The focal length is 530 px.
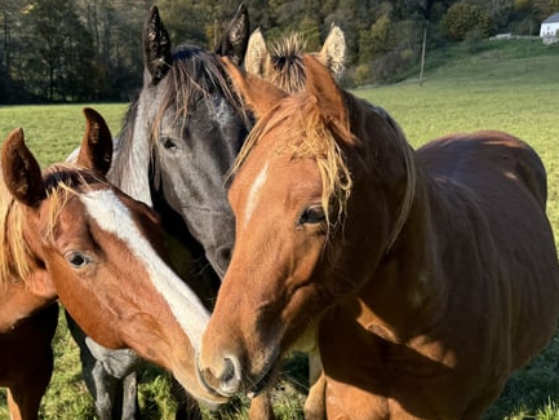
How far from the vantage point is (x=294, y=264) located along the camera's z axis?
4.51 feet

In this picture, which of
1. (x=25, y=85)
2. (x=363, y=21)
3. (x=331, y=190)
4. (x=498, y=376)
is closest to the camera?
(x=331, y=190)

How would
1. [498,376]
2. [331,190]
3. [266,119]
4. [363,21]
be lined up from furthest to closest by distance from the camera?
[363,21]
[498,376]
[266,119]
[331,190]

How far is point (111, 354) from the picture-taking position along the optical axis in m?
2.42

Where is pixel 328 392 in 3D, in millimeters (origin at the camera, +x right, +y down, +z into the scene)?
(201, 759, 2182)

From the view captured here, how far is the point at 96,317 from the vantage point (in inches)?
68.6

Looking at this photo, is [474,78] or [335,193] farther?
[474,78]

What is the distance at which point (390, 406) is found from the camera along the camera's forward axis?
6.70 feet

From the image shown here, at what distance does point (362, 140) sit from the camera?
1.47m

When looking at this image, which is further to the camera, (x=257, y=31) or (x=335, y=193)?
(x=257, y=31)

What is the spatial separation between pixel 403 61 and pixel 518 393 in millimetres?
66840

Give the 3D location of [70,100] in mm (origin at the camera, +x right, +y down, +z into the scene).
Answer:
(-19506, -10171, 48683)

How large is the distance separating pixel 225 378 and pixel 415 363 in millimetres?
872

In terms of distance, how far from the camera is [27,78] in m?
47.3

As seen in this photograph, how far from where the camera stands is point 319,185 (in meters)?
1.36

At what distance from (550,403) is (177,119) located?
3168 millimetres

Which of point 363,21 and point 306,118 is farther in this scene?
point 363,21

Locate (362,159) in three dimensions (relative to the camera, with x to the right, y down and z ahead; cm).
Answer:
(21, -13, 145)

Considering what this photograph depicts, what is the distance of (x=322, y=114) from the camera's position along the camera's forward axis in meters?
1.42

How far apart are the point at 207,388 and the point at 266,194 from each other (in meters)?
0.59

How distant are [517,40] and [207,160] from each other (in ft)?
265

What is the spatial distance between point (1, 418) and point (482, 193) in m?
3.47

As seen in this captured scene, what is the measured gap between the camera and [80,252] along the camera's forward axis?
1.69m
